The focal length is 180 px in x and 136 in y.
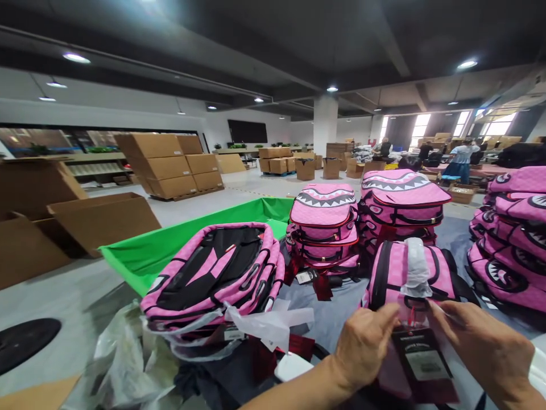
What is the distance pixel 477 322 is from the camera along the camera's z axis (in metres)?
0.180

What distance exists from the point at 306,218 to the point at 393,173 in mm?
578

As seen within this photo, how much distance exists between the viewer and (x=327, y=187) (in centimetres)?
102.2

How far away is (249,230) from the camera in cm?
86.0

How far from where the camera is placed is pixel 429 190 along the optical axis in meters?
0.679

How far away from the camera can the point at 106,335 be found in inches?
49.42

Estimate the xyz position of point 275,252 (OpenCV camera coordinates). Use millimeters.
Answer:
(16, 276, 795)

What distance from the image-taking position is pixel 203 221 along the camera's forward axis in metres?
2.495

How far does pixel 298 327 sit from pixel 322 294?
0.163 metres

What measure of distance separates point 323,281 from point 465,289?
545mm

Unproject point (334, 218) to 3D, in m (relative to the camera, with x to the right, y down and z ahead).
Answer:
(0.288, 0.085, 0.794)

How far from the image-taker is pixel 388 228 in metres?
0.669

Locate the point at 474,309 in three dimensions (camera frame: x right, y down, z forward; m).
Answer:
(0.281, 0.197, 0.195)

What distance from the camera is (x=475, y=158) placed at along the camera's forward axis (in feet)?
10.536

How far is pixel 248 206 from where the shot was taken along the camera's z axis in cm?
273.7

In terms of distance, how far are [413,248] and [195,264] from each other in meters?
0.728

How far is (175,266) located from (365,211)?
2.954 feet

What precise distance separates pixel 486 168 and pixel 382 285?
601.3 cm
